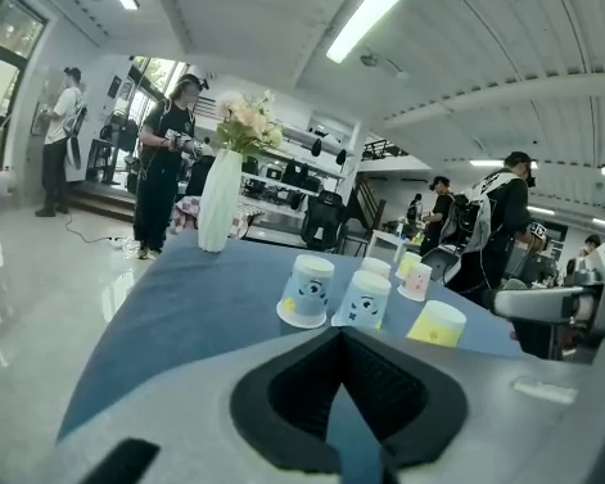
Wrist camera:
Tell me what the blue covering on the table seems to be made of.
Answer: Fabric
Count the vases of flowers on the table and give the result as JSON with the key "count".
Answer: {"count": 1}
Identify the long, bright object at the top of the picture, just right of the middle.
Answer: It is a ceiling light.
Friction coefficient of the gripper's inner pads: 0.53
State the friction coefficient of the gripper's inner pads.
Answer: 0.53
So how far away from us is the surface at 416,121 in this picture? Roughly is fine. Say it as you would aloud.
Answer: two hundred fifty-five centimetres
Need depth of the blue cups at pixel 307,290 from the camera. Roughly is fine. Say it as you would aloud.
Answer: twenty-five centimetres
